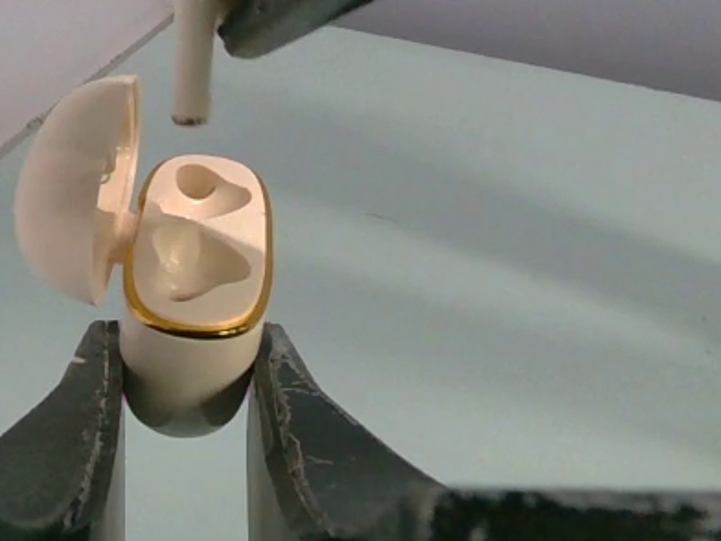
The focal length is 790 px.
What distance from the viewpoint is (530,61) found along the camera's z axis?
30.95 inches

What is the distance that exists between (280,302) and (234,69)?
0.987ft

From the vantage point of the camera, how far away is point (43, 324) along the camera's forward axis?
493mm

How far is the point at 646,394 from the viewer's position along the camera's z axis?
1.569 ft

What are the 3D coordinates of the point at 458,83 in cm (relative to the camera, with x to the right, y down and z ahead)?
(8.1, -16.2, 70.7)

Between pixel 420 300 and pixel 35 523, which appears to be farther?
pixel 420 300

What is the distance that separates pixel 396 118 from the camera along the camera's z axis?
2.194 feet

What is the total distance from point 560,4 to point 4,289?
1.773 feet

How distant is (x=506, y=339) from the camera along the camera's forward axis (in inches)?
19.80

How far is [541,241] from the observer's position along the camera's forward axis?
0.56 metres

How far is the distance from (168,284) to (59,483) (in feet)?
0.13

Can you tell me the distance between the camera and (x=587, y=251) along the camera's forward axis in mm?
560

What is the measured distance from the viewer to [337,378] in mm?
475

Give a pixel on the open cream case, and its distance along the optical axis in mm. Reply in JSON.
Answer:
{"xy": [201, 262], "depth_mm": 114}

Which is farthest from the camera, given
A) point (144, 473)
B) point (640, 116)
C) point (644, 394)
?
point (640, 116)

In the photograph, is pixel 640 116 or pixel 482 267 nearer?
pixel 482 267

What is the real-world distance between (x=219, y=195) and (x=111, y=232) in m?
0.02

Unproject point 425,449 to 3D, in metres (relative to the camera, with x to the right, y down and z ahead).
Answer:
(0.032, 0.096, 0.443)
